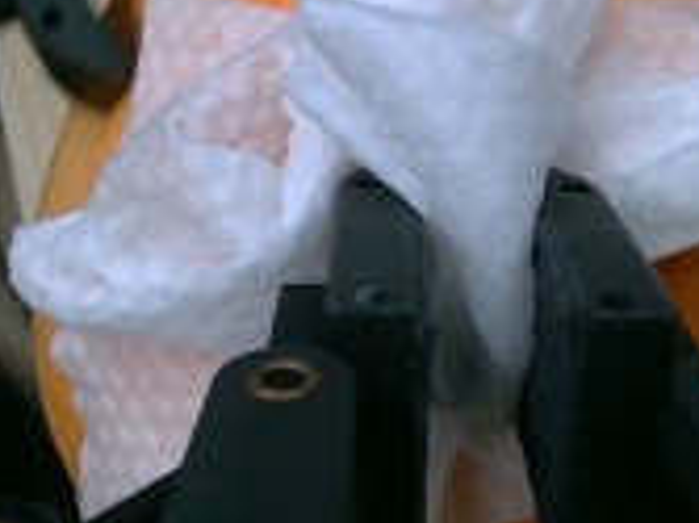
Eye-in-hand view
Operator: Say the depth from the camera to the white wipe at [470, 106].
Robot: 9 cm
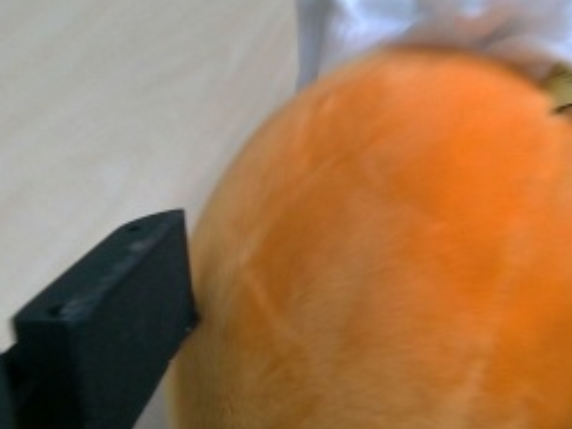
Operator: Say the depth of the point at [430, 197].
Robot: 8 cm
